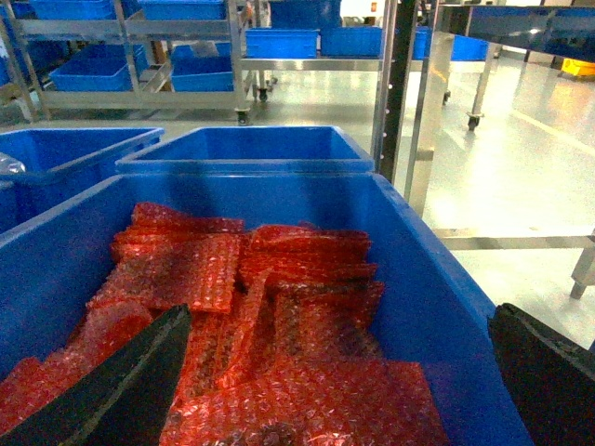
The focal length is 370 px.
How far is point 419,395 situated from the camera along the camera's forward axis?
24.8 centimetres

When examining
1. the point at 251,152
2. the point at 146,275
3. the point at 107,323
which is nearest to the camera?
the point at 107,323

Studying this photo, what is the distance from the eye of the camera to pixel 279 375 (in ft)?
0.815

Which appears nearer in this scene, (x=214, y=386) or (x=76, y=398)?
(x=76, y=398)

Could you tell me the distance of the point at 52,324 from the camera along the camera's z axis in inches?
12.59

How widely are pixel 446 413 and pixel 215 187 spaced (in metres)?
0.367

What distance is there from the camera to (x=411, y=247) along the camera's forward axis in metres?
0.311

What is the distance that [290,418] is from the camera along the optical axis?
215mm

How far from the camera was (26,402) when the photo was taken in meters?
0.221

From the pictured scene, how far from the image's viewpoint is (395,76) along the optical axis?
697mm

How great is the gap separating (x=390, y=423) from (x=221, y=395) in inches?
4.22

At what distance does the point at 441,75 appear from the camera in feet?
2.229

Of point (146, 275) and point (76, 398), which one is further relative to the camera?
point (146, 275)

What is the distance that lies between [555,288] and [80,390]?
1.266 meters

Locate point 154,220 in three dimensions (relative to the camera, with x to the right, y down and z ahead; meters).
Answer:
(-0.179, -0.013, 0.448)

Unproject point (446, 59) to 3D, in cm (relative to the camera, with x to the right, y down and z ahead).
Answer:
(25.7, -31.2, 66.8)

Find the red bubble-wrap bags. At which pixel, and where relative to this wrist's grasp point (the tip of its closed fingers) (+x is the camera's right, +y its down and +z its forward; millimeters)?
(279, 307), offset (-34, 52, 270)
